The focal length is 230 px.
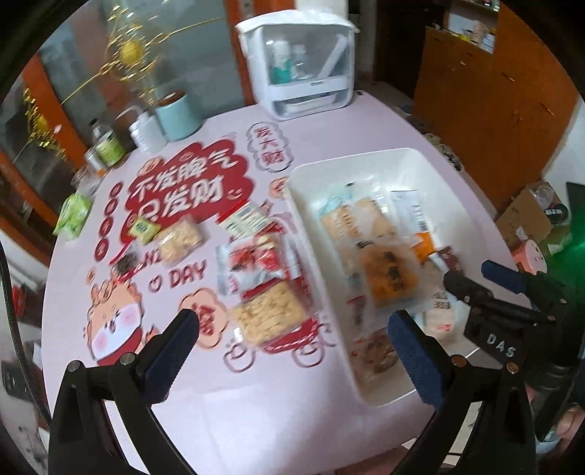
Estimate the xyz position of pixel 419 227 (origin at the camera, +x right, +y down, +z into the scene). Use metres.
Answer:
(0.205, -0.033, 0.317)

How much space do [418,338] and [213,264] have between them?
320mm

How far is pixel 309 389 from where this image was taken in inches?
9.66

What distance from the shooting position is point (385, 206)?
1.117 ft

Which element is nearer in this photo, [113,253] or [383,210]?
[383,210]

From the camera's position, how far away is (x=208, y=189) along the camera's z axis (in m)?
0.43

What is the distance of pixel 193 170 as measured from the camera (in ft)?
1.53

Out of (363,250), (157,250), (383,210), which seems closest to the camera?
(363,250)

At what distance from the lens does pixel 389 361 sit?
0.748 ft

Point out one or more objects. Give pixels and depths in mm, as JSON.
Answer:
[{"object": "small green pack", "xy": [144, 228], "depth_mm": 376}, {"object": "teal cup", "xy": [177, 117], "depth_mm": 489}, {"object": "smaller cracker pack", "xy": [181, 239], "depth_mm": 342}, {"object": "white lidded storage box", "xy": [298, 62], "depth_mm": 412}, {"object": "white bin", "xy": [421, 161], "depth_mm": 316}, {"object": "orange cracker pack", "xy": [389, 280], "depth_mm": 240}]

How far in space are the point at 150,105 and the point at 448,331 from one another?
91.4 cm

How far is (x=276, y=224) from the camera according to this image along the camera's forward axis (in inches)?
14.58

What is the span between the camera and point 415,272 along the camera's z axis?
0.25 metres

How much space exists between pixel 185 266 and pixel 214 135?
39.3 cm

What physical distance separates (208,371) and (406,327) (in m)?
0.28

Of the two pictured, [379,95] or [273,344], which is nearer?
[273,344]

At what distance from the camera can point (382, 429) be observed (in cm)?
20.4

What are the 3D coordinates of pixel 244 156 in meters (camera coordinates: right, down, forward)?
(-0.105, -0.207, 0.472)
